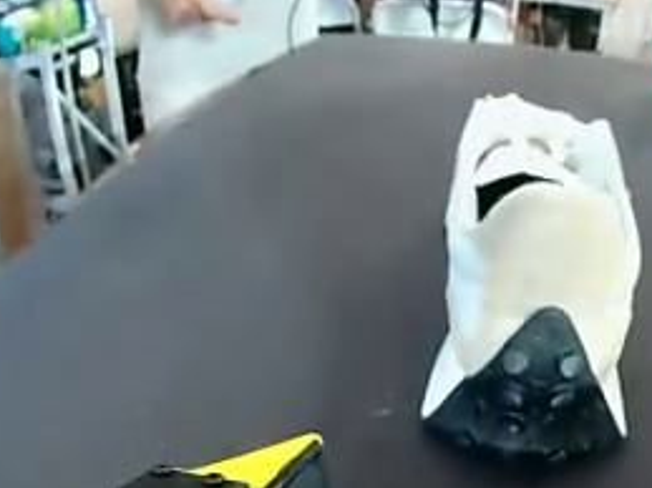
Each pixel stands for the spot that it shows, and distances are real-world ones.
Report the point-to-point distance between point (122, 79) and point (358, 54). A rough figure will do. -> approx. 194 centimeters
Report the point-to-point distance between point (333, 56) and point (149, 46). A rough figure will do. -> approx. 36 centimeters
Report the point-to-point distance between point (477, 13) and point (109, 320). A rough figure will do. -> approx. 138 centimeters
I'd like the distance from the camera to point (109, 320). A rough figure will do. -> approx. 33 centimeters
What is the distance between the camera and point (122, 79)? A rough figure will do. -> approx. 242 centimeters
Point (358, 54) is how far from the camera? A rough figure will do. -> approx. 88 centimeters
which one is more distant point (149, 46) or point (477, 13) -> point (477, 13)
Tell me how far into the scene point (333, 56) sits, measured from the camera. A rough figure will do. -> approx. 88 centimeters
